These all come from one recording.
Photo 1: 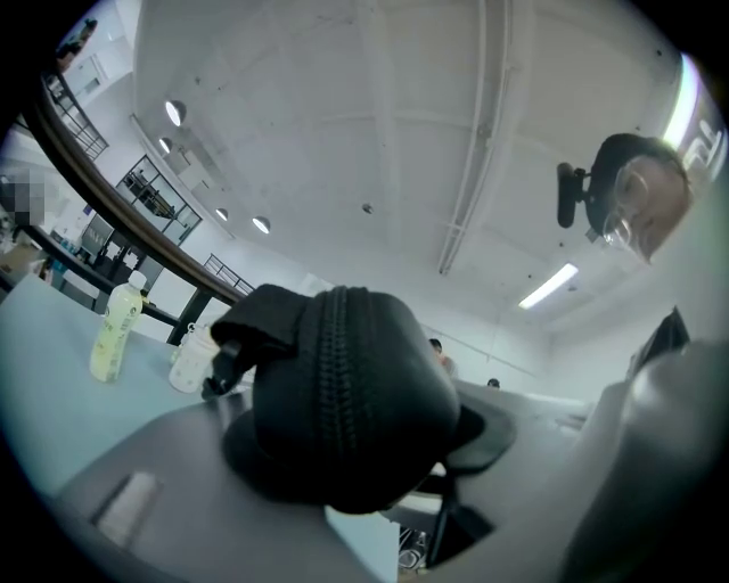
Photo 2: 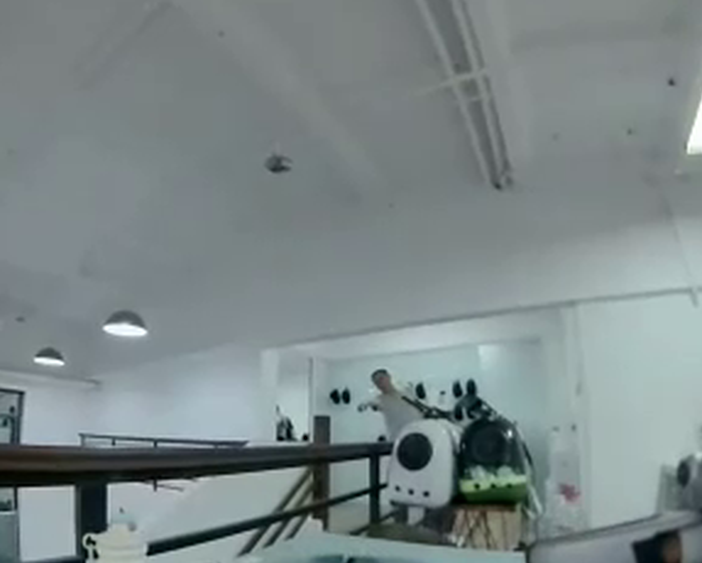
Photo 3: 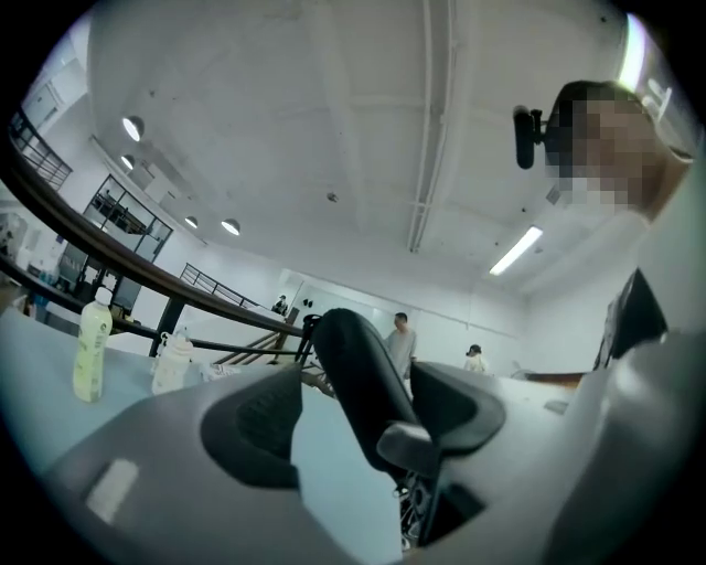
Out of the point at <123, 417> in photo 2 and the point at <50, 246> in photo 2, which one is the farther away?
point at <123, 417> in photo 2
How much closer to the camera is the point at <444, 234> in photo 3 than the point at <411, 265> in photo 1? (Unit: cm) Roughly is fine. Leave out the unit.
87
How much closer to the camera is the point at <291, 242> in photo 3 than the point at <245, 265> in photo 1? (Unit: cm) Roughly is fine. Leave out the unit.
77
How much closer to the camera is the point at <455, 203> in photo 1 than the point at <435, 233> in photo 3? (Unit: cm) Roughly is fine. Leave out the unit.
76
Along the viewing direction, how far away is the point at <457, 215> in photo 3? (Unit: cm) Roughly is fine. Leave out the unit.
256
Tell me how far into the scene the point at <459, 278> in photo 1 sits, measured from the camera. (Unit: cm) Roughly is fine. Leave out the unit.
364
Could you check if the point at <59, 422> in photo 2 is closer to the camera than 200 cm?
No.
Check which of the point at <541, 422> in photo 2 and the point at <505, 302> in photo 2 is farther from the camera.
point at <541, 422> in photo 2
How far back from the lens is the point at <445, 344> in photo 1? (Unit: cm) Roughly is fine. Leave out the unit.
313
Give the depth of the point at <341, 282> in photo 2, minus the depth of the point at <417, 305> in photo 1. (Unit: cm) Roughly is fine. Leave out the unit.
62
